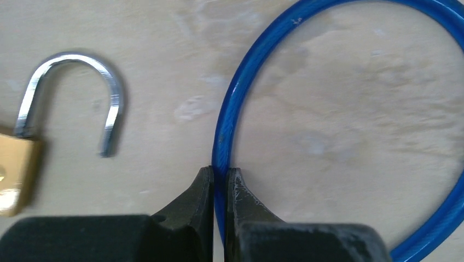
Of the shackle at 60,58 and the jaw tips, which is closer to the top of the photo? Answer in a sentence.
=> The shackle at 60,58 is closer to the top edge than the jaw tips.
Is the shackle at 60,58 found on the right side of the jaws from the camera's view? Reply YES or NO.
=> NO
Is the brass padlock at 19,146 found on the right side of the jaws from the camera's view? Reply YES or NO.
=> NO
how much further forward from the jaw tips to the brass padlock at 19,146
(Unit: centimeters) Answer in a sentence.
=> The approach depth from the fingertips to the brass padlock at 19,146 is about 0.7 cm.
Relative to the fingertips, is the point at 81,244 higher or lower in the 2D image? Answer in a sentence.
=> The point at 81,244 is lower in the 2D image.
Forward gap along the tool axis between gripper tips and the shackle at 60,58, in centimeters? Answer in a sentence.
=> Counting only the direction the gripper points, the shackle at 60,58 is ahead of the jaw tips by 5.1 cm.
